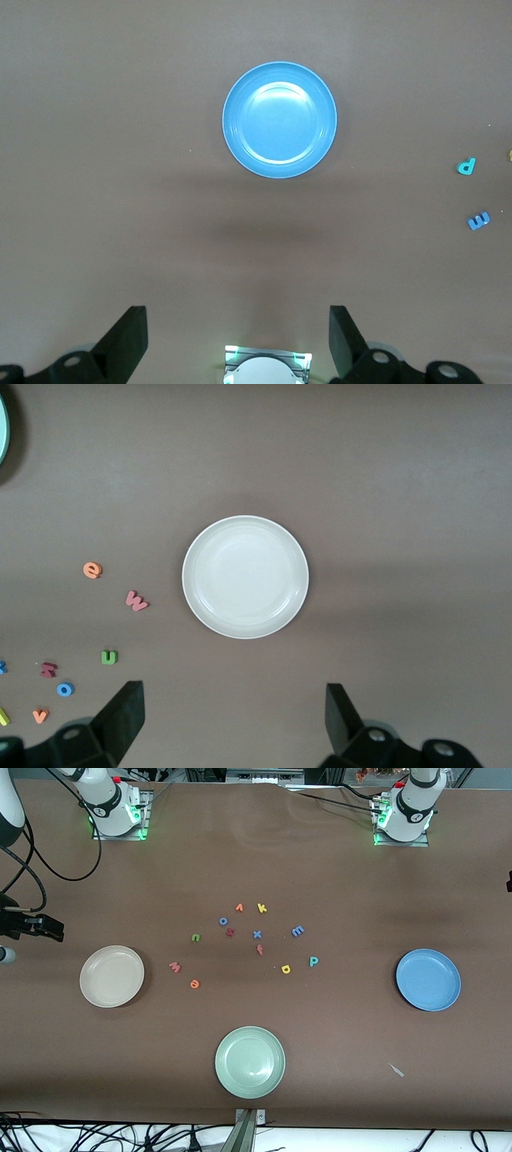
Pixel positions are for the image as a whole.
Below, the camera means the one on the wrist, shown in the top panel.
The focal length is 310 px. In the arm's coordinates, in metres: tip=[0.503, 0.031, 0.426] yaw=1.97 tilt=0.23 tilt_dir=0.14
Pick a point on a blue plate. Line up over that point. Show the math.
Blue plate: at (279, 121)
Going straight down, the gripper lands at: (266, 158)
Gap right in the picture ~ 0.024 m
Gap up in the picture ~ 0.066 m
Picture right, in the arm's axes = (cos(yaw), sin(yaw)) = (cos(1.97), sin(1.97)) = (-0.389, 0.921)
Picture up, in the arm's axes = (-sin(yaw), cos(yaw)) = (-0.921, -0.389)
Move = gap right * picture right + gap up * picture up = 0.024 * (-0.389, 0.921) + 0.066 * (-0.921, -0.389) = (-0.070, -0.004) m
New position = tip + move = (0.503, 0.031) + (-0.070, -0.004) = (0.433, 0.027) m
Length of the move = sqrt((-0.070)**2 + (-0.004)**2) = 0.070 m
Lined up to begin with (within 0.02 m)? 0.070 >= 0.02, so no
